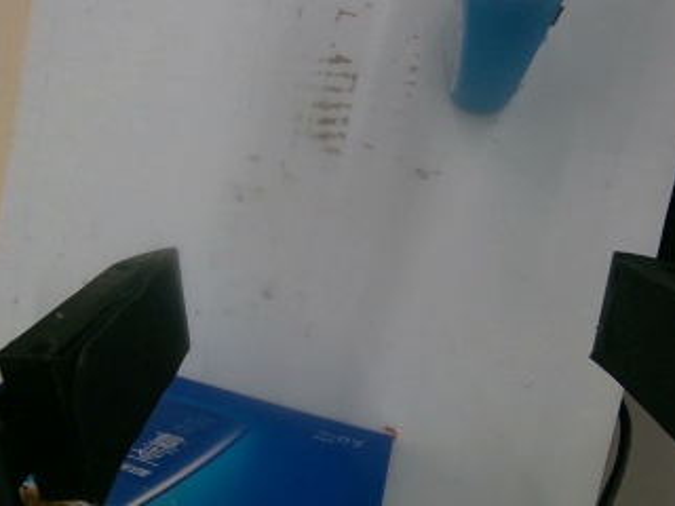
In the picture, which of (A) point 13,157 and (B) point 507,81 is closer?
(B) point 507,81

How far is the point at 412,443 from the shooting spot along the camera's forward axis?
32.8 centimetres

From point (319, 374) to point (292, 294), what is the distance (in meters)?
0.063

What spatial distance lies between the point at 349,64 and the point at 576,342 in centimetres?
25.2

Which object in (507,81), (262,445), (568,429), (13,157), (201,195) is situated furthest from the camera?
(13,157)

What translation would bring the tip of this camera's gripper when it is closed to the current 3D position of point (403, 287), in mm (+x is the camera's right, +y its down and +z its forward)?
(36, 17, 214)

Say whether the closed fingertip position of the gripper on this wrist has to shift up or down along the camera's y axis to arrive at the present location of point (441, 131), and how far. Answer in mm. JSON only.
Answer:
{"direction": "up", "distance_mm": 93}

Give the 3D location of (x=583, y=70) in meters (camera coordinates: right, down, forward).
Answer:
(0.165, -0.123, 0.304)

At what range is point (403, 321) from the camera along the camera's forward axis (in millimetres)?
327

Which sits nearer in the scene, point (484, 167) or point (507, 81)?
point (507, 81)

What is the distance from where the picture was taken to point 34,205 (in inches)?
15.01

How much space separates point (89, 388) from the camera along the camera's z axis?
65mm

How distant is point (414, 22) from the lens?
323mm

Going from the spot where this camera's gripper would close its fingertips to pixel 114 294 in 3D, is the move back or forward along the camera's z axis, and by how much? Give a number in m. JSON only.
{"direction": "back", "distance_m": 0.038}

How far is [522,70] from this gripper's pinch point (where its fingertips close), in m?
0.195

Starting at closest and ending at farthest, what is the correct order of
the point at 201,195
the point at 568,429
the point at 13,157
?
the point at 568,429 → the point at 201,195 → the point at 13,157

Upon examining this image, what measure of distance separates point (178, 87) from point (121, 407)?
1.096 ft

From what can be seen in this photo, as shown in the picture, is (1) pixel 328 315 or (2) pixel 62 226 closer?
(1) pixel 328 315

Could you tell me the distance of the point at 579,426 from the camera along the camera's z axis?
308 mm

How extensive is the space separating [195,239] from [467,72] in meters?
0.227

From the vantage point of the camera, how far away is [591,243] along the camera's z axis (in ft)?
1.000

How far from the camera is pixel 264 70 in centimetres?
34.3

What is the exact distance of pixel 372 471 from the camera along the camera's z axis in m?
0.279

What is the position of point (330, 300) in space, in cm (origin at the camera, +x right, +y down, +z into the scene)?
(-0.5, 3.5, 33.7)

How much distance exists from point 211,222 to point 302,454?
0.591 feet

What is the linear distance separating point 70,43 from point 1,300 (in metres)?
0.222

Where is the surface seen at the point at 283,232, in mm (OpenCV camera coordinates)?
(-40, -15, 343)
